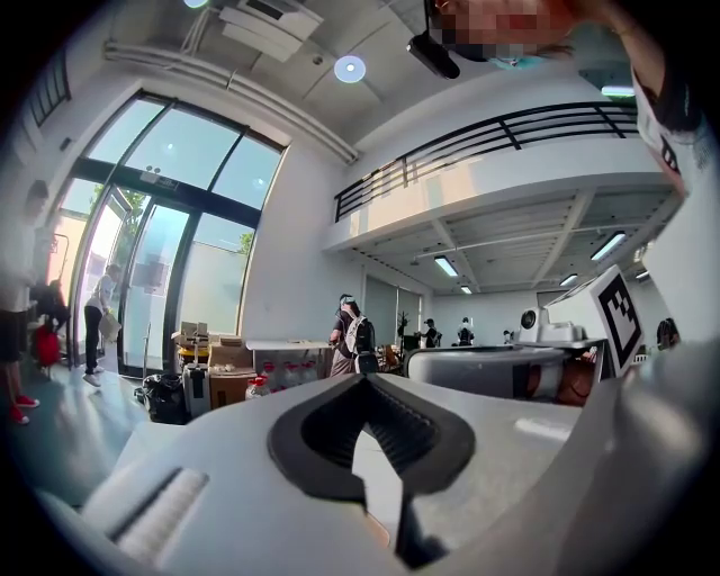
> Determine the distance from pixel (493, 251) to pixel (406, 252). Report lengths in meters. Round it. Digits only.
1.7
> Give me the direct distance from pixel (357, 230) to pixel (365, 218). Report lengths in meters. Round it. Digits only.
0.2
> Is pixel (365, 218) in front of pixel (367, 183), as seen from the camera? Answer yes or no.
Yes.
